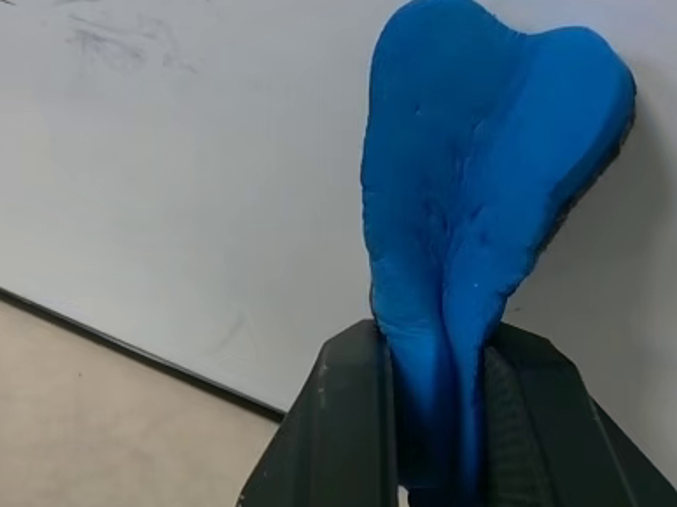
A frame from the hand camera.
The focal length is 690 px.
The distance from the camera to the eraser @ (490, 226) comes out to nine centimetres.
Of the spot at pixel (251, 77) and the spot at pixel (382, 292), the shallower in depth is the spot at pixel (382, 292).
The depth at the spot at pixel (539, 142) is nine centimetres.
In camera coordinates, the spot at pixel (497, 256) has a depth of nine centimetres.
The camera is separated from the spot at pixel (662, 84) by ten centimetres.
The depth at the spot at pixel (674, 102) is ten centimetres.
